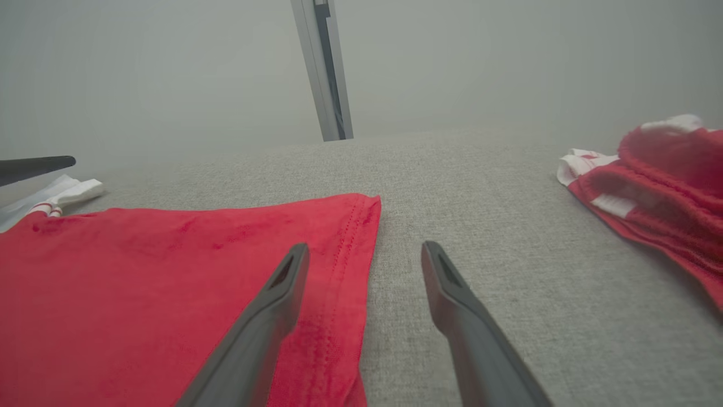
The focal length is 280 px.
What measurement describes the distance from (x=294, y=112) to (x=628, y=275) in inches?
23.01

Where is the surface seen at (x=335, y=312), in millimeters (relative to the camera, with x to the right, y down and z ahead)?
(-11, 38, 120)

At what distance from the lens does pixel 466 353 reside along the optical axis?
0.068 meters

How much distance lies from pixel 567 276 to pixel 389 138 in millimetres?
209

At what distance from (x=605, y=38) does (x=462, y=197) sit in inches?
21.96

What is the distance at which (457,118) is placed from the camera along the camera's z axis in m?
0.575

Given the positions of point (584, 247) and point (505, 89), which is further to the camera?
point (505, 89)

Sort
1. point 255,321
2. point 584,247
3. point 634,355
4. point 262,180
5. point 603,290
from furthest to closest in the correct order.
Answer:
point 262,180 > point 584,247 > point 603,290 > point 634,355 > point 255,321

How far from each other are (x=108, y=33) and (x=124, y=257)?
1.977 feet

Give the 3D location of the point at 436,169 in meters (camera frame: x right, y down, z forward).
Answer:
(0.061, -0.045, 0.223)

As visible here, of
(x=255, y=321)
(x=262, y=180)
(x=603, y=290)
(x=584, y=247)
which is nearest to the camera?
(x=255, y=321)

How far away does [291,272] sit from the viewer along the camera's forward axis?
0.087m

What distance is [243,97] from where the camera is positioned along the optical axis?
56.1 centimetres

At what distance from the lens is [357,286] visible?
131 mm

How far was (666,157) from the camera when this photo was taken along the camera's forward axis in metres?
0.134

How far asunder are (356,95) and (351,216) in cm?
47.5

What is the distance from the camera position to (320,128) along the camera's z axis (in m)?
0.600

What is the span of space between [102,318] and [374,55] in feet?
1.799

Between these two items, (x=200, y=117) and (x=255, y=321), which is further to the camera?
(x=200, y=117)

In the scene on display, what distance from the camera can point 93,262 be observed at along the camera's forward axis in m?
0.163

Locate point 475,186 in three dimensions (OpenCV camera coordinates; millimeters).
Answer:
(82, -28, 197)

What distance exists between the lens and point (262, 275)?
13.9cm
